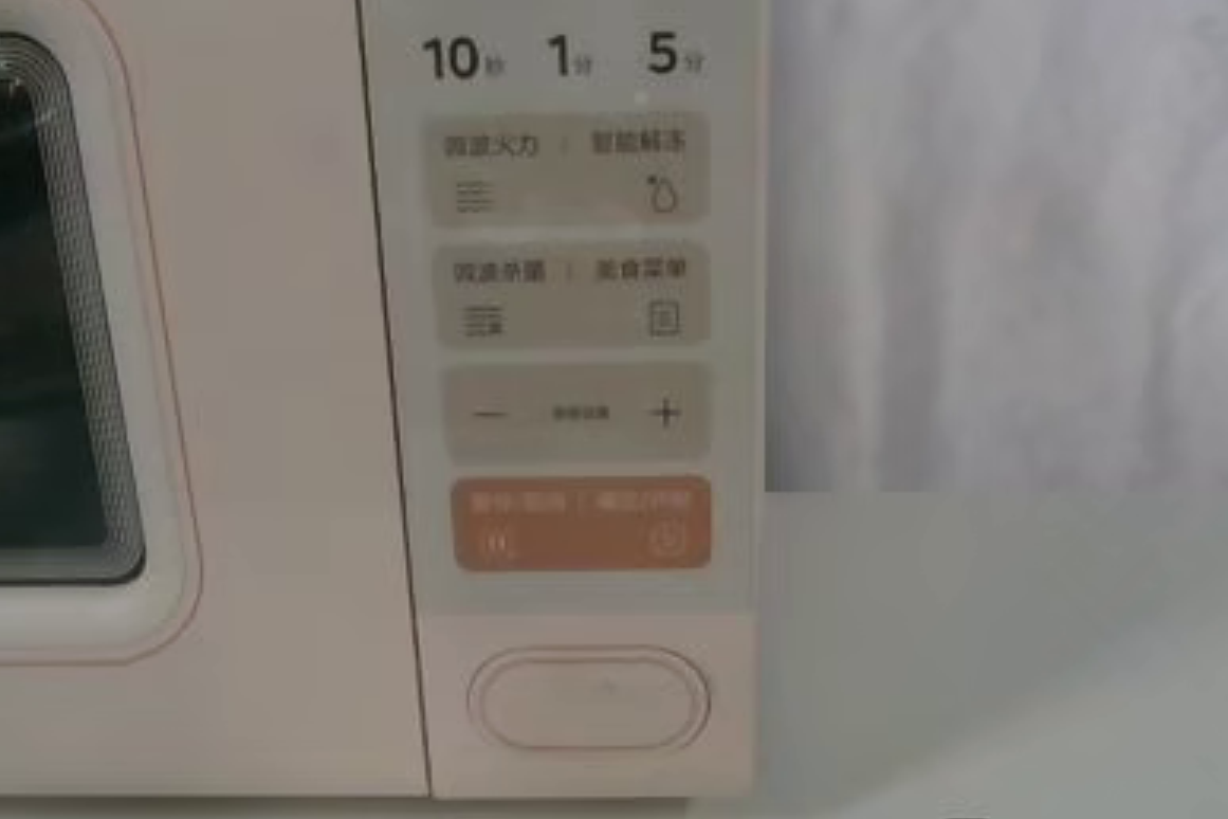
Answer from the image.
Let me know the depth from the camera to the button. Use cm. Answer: 29.8 centimeters.
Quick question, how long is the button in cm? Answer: 5.7 centimeters.
